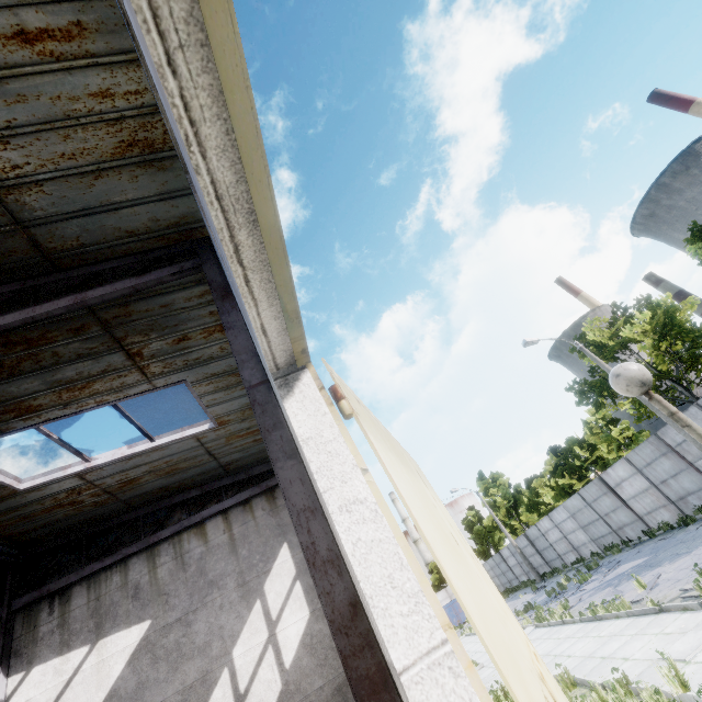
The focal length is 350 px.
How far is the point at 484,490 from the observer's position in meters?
40.2

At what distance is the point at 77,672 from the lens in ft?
26.9

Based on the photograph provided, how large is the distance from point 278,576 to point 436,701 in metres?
9.70

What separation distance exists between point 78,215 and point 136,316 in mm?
1775

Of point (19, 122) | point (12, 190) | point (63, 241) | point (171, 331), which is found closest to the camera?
point (19, 122)

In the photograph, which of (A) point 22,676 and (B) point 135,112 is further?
(A) point 22,676

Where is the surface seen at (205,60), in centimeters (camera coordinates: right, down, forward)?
(-40, -81, 98)

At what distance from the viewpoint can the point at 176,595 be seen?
9.09 m

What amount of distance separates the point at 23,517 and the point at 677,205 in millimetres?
107789

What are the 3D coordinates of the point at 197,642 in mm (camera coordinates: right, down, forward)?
(-3682, 7007, 8445)

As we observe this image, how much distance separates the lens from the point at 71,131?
13.0ft

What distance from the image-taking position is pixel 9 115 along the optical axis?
3.70 meters

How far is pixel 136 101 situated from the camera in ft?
13.0

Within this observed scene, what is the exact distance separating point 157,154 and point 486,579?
5799 millimetres

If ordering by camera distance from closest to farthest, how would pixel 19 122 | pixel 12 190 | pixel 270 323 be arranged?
pixel 270 323, pixel 19 122, pixel 12 190

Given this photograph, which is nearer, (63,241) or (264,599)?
(63,241)

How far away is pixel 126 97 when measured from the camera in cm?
391

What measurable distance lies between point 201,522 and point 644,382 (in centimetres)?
1099

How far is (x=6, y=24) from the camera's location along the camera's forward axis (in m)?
3.27

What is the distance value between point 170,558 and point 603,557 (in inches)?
1026

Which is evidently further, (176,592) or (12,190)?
(176,592)

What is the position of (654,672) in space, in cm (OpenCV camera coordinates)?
(582, 618, 673)

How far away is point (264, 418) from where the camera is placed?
10.8 ft
